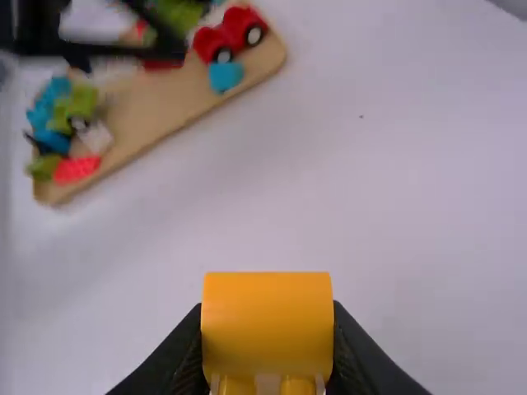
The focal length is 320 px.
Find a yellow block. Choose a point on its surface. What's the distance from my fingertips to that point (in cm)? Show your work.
Where the fingertips would meet: pixel (266, 319), depth ~ 9.5 cm
Yellow block: pixel (268, 321), depth ~ 7.8 cm
Ahead = object depth - fingertip depth = 7.8 - 9.5 = -1.7 cm
Right of the fingertips ~ 0.0 cm
Down from the fingertips ~ -0.6 cm
Distance = sqrt(ahead**2 + right**2 + down**2) = sqrt((-1.7)**2 + 0.0**2 + (-0.6)**2) = 1.8 cm
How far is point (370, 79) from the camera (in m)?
0.340
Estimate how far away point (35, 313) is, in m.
0.349
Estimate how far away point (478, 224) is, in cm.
24.6
